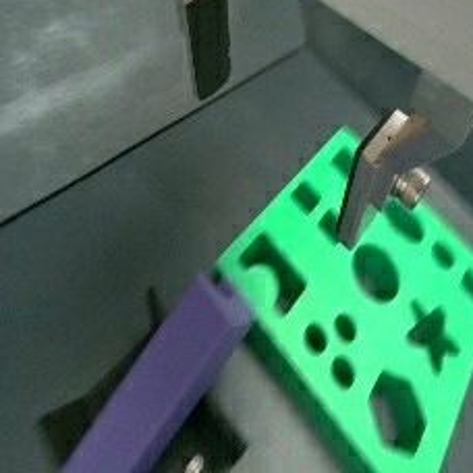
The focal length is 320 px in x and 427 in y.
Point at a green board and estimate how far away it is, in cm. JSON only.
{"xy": [378, 341], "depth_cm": 30.4}
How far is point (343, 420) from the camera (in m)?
0.27
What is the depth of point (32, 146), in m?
0.34
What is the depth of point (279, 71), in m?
0.54
